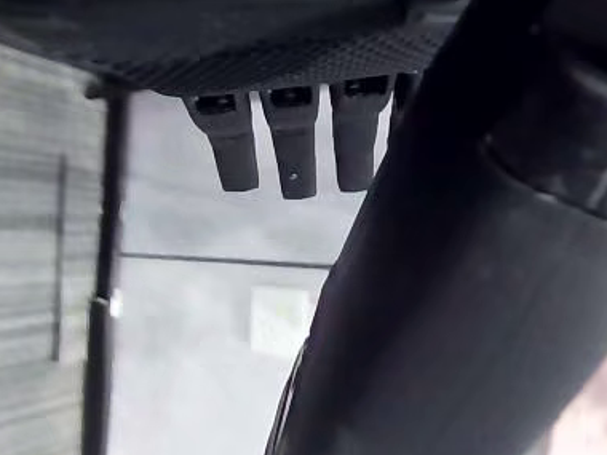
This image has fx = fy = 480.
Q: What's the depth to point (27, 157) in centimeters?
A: 79.1
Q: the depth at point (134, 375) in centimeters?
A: 81.7
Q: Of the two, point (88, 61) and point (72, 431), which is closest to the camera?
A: point (88, 61)
